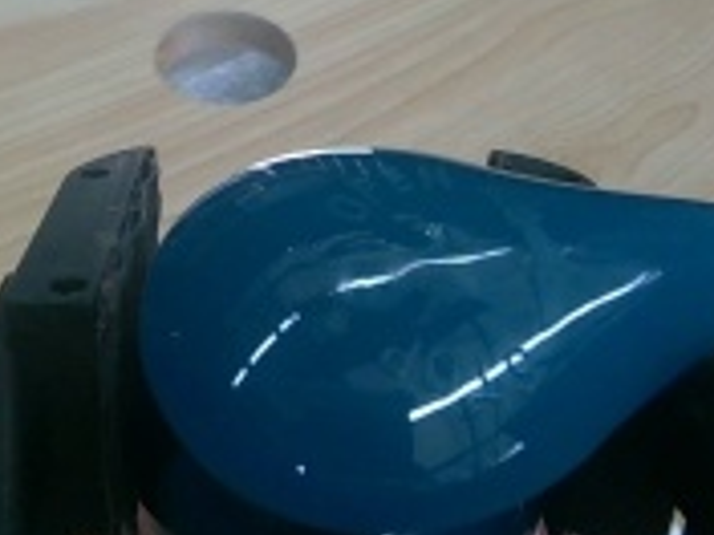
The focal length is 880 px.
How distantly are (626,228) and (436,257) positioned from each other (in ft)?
0.059

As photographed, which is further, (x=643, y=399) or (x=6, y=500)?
(x=643, y=399)

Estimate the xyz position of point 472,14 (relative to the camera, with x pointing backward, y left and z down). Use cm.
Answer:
(-33.3, -4.3, -9.6)

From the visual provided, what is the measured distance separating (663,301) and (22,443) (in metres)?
0.054

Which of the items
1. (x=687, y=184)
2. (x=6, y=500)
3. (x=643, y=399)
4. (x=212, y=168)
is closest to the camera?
(x=6, y=500)

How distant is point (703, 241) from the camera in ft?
0.270

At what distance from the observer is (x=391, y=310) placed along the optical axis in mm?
73

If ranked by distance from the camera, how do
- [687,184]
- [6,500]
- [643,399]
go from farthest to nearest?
[687,184] > [643,399] > [6,500]

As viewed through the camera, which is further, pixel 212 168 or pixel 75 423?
pixel 212 168

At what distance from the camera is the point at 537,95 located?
310mm

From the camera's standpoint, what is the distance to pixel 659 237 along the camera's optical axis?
0.267ft

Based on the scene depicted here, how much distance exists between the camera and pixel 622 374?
77 millimetres

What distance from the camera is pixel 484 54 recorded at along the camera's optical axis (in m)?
0.320

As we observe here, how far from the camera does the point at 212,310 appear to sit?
7.3 cm

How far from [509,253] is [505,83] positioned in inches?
9.66

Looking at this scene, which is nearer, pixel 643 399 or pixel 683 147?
pixel 643 399

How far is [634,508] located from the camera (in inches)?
3.39

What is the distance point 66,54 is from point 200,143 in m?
0.065

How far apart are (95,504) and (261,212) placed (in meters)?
0.029

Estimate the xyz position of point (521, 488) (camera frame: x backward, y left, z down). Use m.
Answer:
(-0.072, -0.012, 0.017)

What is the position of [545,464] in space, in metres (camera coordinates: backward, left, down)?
(-0.073, -0.014, 0.015)

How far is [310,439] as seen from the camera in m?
0.069

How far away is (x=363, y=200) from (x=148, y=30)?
0.254 metres
